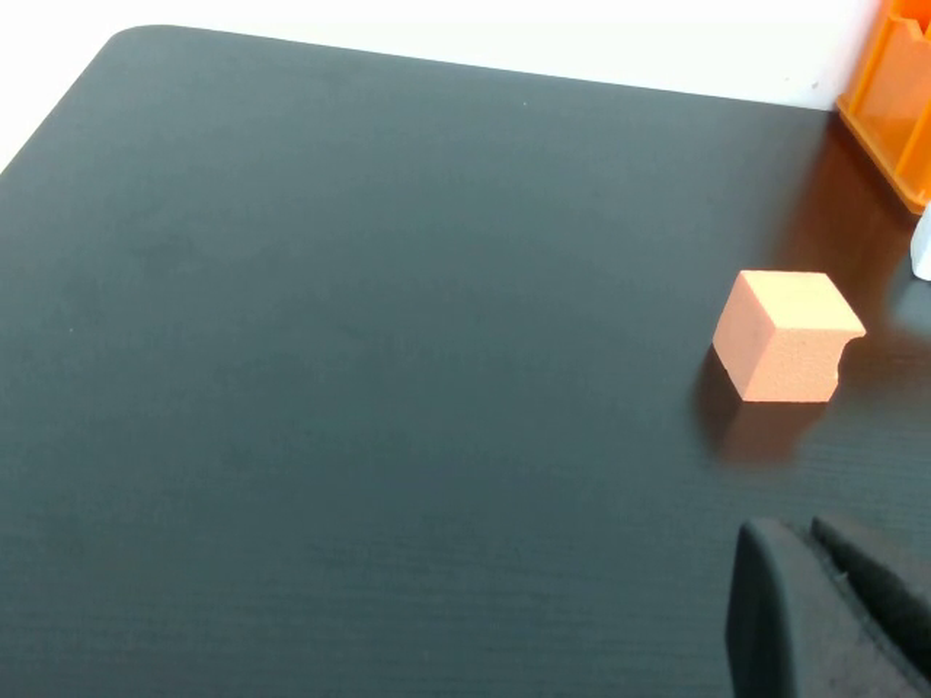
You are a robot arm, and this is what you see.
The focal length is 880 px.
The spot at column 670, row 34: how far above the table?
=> 33mm
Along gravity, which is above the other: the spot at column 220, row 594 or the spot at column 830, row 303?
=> The spot at column 830, row 303
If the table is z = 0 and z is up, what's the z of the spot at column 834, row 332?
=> 35mm
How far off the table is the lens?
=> 216mm
